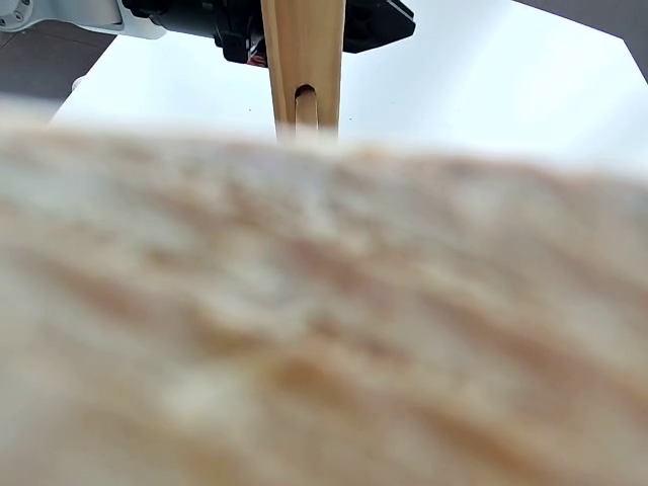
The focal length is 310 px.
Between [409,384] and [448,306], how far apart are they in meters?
0.05

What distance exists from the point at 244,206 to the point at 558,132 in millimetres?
432

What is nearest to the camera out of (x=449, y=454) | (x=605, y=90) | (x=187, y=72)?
(x=449, y=454)

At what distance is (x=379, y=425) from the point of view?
71mm

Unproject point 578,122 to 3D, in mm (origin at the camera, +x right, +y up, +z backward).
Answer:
(340, 178, -393)

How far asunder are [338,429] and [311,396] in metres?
0.01

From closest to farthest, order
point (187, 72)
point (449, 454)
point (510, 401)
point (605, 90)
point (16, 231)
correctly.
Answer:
point (449, 454) → point (510, 401) → point (16, 231) → point (187, 72) → point (605, 90)

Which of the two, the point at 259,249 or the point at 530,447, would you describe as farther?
the point at 259,249

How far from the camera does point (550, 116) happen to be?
1.275 ft

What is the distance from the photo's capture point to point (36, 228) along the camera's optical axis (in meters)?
0.12

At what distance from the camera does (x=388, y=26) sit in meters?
0.19

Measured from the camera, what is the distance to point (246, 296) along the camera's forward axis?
0.350ft

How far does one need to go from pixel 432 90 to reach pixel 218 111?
0.26m

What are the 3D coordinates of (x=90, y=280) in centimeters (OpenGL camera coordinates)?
(-7.3, -0.7, -10.1)

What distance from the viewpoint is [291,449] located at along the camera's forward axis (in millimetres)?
60

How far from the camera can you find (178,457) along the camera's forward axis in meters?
0.06

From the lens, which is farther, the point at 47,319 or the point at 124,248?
the point at 124,248

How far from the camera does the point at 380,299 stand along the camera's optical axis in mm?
105

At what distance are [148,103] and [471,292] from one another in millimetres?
330

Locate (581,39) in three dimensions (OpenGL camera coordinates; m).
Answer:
(0.430, 0.354, -0.484)

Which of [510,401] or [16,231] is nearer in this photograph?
[510,401]

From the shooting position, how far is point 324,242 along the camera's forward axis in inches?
4.87

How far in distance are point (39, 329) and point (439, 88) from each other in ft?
1.45
